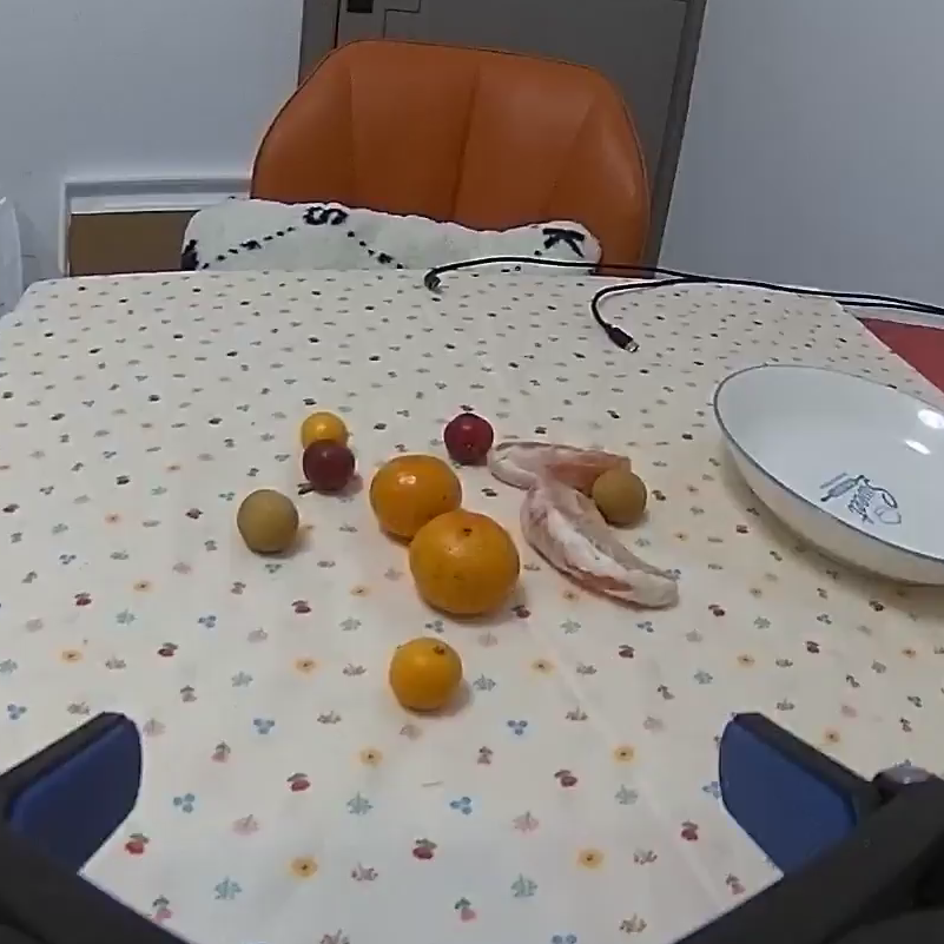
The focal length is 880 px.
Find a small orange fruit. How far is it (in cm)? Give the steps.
Location: (467, 562)
Opposite edges: (414, 580), (515, 546)
Span in the image = √((515 − 414)² + (580 − 546)²) = 107 px
Physical span ≈ 4.2 cm
Distance from the camera = focal length × physical span ÷ span in the image = 880 × 4.2 ÷ 107 = 34.5 cm
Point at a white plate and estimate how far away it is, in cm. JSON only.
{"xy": [879, 477], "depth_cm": 48.0}
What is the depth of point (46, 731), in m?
0.274
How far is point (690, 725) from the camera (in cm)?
31.3
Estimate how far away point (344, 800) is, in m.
0.270
